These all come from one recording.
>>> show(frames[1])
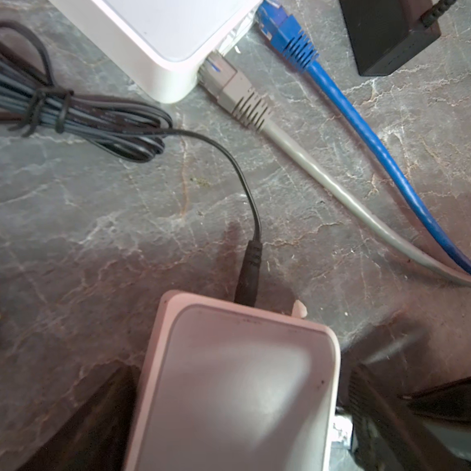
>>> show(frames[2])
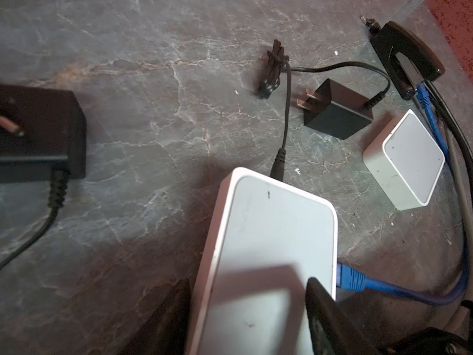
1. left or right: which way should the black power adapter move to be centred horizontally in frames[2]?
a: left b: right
b
